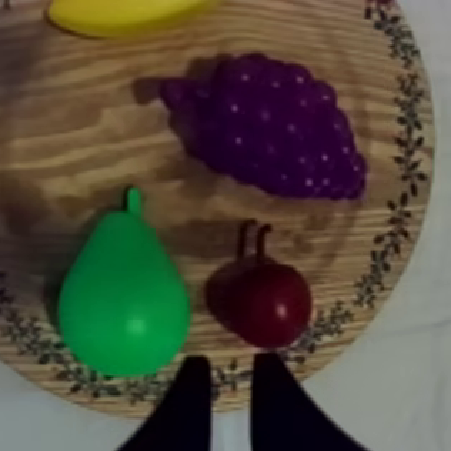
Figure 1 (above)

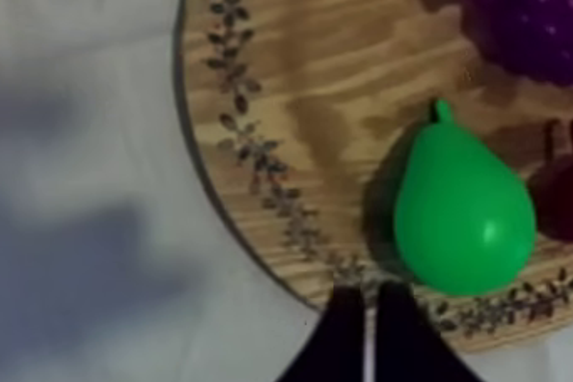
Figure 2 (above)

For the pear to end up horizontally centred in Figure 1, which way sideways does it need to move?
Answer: Right
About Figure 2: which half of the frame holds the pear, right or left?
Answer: Right
